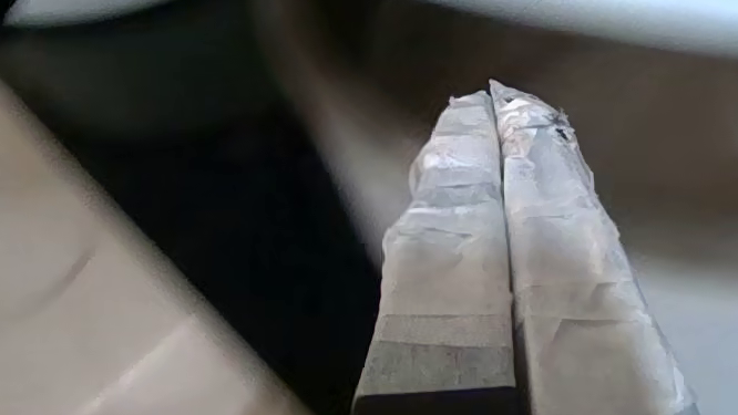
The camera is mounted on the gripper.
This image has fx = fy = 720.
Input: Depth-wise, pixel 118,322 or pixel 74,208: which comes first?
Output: Going with pixel 118,322.
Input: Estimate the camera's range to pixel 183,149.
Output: I'd estimate 367 millimeters.
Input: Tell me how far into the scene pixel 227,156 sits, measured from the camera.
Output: 357 millimeters from the camera.
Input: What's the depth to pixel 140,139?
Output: Estimated at 380 millimeters.
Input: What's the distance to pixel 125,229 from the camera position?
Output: That's 342 millimeters.
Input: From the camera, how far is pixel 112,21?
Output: 462 millimeters or so.
